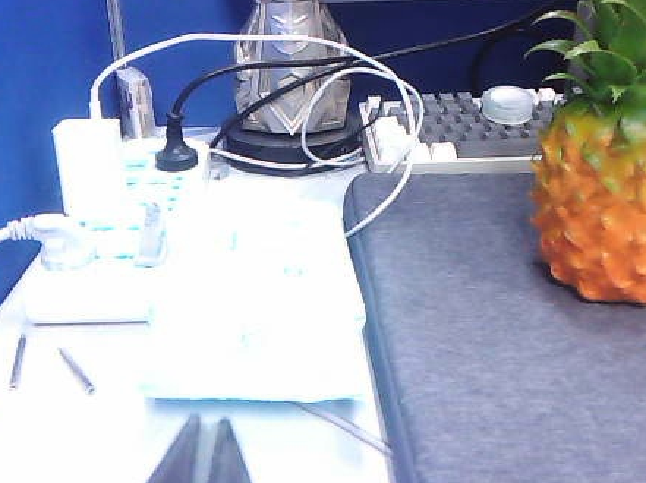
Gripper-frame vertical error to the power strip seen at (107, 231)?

0.192 m down

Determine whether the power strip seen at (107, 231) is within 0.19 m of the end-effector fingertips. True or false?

false

